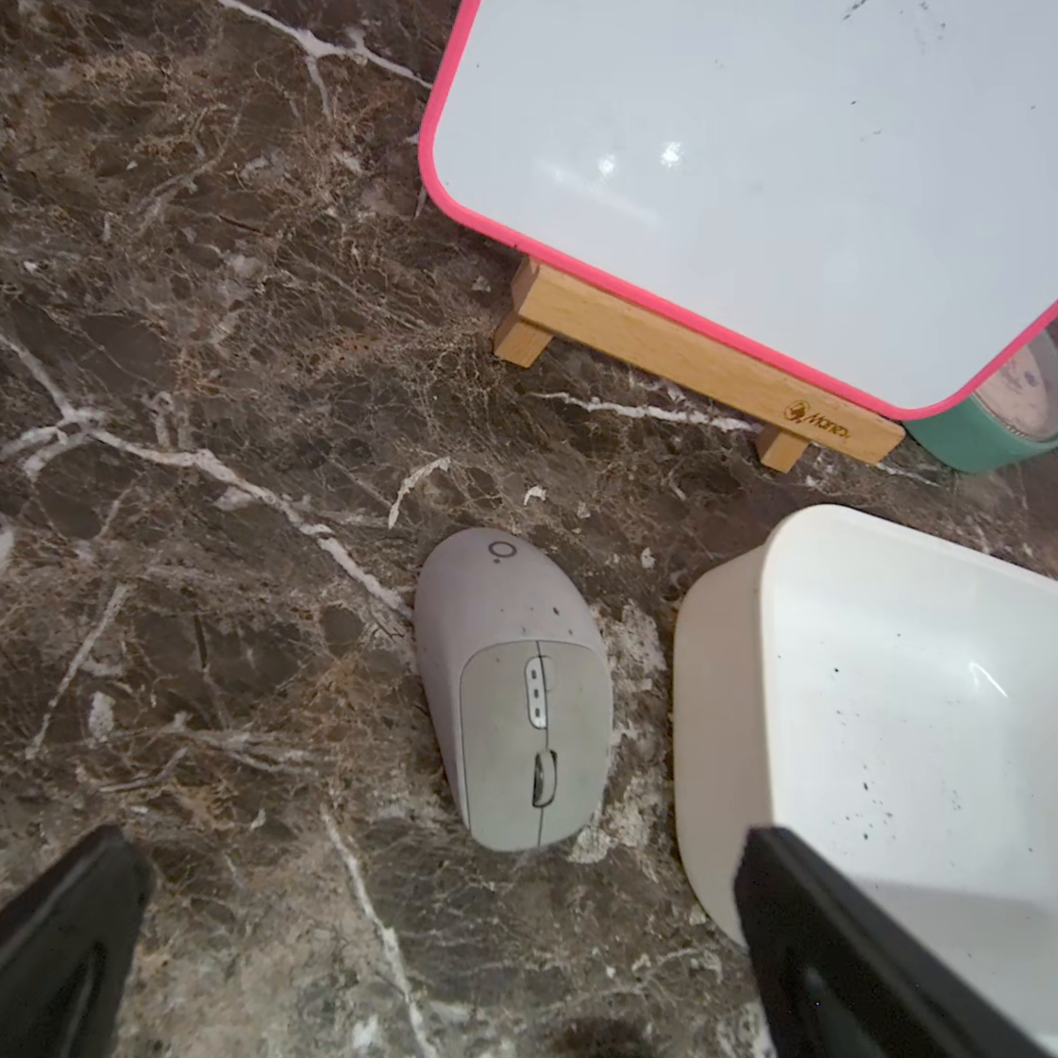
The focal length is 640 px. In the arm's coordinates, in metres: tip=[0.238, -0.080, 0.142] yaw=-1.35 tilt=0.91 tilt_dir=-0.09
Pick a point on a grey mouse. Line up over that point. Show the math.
Grey mouse: at (514, 672)
Spot straight below the gripper: (297, 814)
Offset right in the picture ~ 0.062 m
Offset up in the picture ~ 0.040 m
Picture right, in the arm's axes = (cos(yaw), sin(yaw)) = (cos(-1.35), sin(-1.35)) = (0.219, -0.976)
Picture up, in the arm's axes = (-sin(yaw), cos(yaw)) = (0.976, 0.219)
Move = offset right * picture right + offset up * picture up = 0.062 * (0.219, -0.976) + 0.040 * (0.976, 0.219) = (0.053, -0.052) m
Target = tip + move = (0.238, -0.080) + (0.053, -0.052) = (0.291, -0.132) m
Length of the move = sqrt(0.053**2 + (-0.052)**2) = 0.074 m
Already lined up (within 0.02 m)? 0.074 >= 0.02, so no
